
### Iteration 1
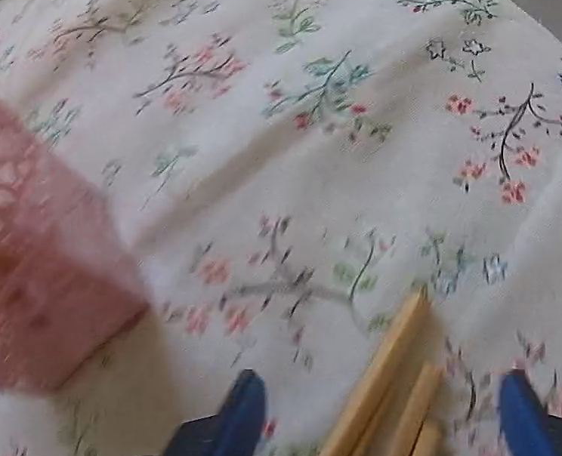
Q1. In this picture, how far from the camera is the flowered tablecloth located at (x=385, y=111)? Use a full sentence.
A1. The flowered tablecloth located at (x=385, y=111) sits 18.1cm from the camera.


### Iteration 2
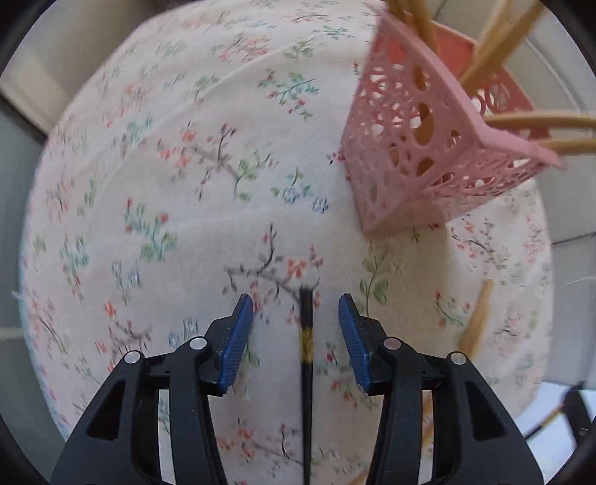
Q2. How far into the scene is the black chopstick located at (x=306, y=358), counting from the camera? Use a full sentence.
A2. The distance from the camera to the black chopstick located at (x=306, y=358) is 11.6cm.

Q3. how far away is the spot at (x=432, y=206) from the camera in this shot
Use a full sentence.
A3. The spot at (x=432, y=206) sits 8.8cm from the camera.

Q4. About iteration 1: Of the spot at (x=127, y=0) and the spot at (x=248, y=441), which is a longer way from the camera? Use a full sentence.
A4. Between the spot at (x=127, y=0) and the spot at (x=248, y=441), the object deeper in the scene is the spot at (x=127, y=0).


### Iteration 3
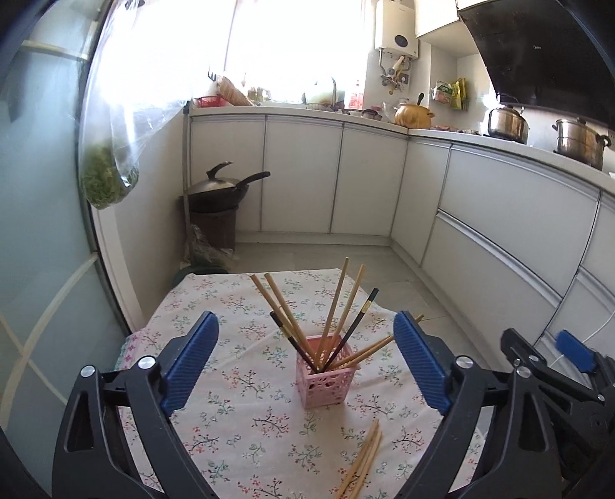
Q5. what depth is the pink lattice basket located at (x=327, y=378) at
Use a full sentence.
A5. The pink lattice basket located at (x=327, y=378) sits 28.1cm from the camera.


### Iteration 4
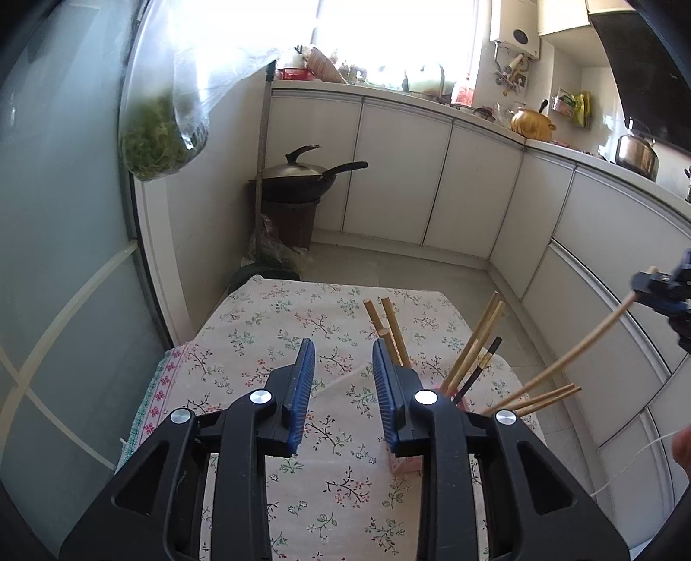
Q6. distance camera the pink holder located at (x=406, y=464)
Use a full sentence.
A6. The distance from the camera to the pink holder located at (x=406, y=464) is 24.7cm.

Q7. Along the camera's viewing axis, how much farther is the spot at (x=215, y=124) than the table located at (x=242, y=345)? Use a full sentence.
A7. Relative to the table located at (x=242, y=345), the spot at (x=215, y=124) is further back by 17.1cm.

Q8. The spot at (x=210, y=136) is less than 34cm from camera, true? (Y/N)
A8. N

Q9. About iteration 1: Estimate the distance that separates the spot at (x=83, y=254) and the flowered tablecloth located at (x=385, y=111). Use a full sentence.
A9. Taking depth into account, the spot at (x=83, y=254) and the flowered tablecloth located at (x=385, y=111) are 12.5cm apart.

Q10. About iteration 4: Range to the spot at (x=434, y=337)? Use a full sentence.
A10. The z-distance from the camera to the spot at (x=434, y=337) is 47.8cm.

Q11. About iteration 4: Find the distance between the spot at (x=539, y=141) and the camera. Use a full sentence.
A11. The estimated depth of the spot at (x=539, y=141) from the camera is 81.3cm.

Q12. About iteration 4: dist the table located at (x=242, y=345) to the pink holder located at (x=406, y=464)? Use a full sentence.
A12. The segment joining the table located at (x=242, y=345) and the pink holder located at (x=406, y=464) has a length of 30.2cm.

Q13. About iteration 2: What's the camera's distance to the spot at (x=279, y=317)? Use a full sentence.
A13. Along the camera's viewing axis, the spot at (x=279, y=317) is 11.9cm out.

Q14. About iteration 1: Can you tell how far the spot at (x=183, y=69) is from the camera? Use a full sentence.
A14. The scene depth at the spot at (x=183, y=69) is 21.8cm.

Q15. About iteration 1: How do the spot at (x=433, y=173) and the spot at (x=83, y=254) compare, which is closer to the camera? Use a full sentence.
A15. The spot at (x=433, y=173) and the spot at (x=83, y=254) differ in depth, and the closer of them is the spot at (x=83, y=254).

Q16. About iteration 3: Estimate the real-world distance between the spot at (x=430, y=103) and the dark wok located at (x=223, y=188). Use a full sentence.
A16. A string stretched from the spot at (x=430, y=103) to the dark wok located at (x=223, y=188) would measure 150.0cm.

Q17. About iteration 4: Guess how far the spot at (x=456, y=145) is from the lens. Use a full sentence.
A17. The spot at (x=456, y=145) lies at roughly 99.5cm from the camera.

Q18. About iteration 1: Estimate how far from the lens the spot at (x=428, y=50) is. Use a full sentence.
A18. The estimated depth of the spot at (x=428, y=50) from the camera is 18.7cm.

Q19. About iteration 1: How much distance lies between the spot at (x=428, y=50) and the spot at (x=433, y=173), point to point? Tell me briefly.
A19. Straight-line distance, the spot at (x=428, y=50) to the spot at (x=433, y=173): 6.2cm.

